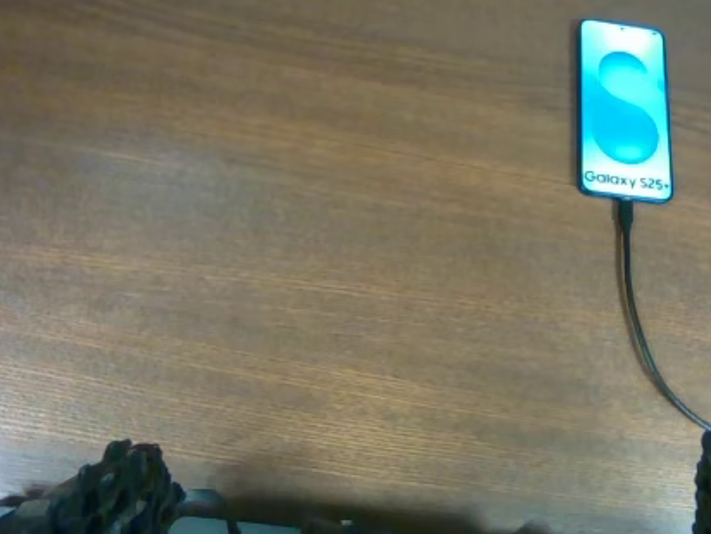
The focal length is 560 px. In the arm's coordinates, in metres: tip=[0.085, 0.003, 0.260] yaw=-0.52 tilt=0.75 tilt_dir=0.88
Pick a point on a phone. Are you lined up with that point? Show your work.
Phone: pixel (627, 170)
Spot straight below the gripper: (367, 446)
Offset right in the picture ≈ 0.189 m
Offset up in the picture ≈ 0.206 m
Picture right, in the arm's axes = (cos(yaw), sin(yaw)) = (cos(-0.52), sin(-0.52)) = (0.868, -0.497)
Picture up, in the arm's axes = (-sin(yaw), cos(yaw)) = (0.497, 0.868)
Move = offset right × picture right + offset up × picture up = 0.189 × (0.868, -0.497) + 0.206 × (0.497, 0.868) = (0.266, 0.085) m
Target = tip + move = (0.085, 0.003) + (0.266, 0.085) = (0.351, 0.088) m
Distance to move = √(0.266² + 0.085²) = 0.279 m
Lined up (within 0.02 m)? 0.279 ≥ 0.02, so no
